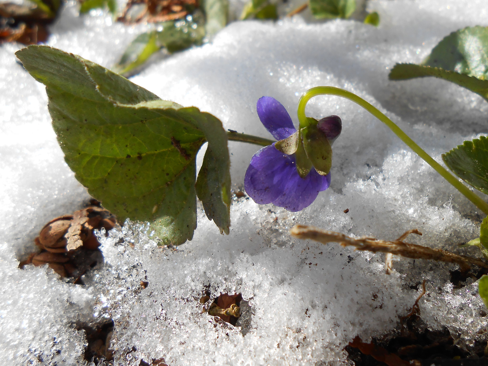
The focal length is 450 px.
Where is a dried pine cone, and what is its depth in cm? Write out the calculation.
Position in the image: (71, 240)
Endpoints: (20, 266), (108, 211)
Size in the image = sqrt((108 - 20)**2 + (266 - 211)**2) = 104 px
Real size ~ 1.9 cm
Depth = focal length * real size / size in the image = 450 * 1.9 / 104 = 8.2 cm
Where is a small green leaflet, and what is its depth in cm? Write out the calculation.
Position in the image: (134, 144)
Endpoints: (19, 51), (228, 224)
Size in the image = sqrt((228 - 19)**2 + (224 - 51)**2) = 271 px
Real size ~ 4.1 cm
Depth = focal length * real size / size in the image = 450 * 4.1 / 271 = 6.8 cm
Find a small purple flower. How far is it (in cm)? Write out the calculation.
Position in the image: (280, 166)
Endpoints: (264, 96), (292, 211)
Size in the image = sqrt((292 - 264)**2 + (211 - 96)**2) = 118 px
Real size ~ 1.8 cm
Depth = focal length * real size / size in the image = 450 * 1.8 / 118 = 6.9 cm
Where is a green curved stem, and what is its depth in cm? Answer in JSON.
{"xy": [397, 132], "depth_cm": 7.1}
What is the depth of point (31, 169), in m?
0.09
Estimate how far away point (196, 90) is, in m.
0.09
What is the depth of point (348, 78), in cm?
9.5
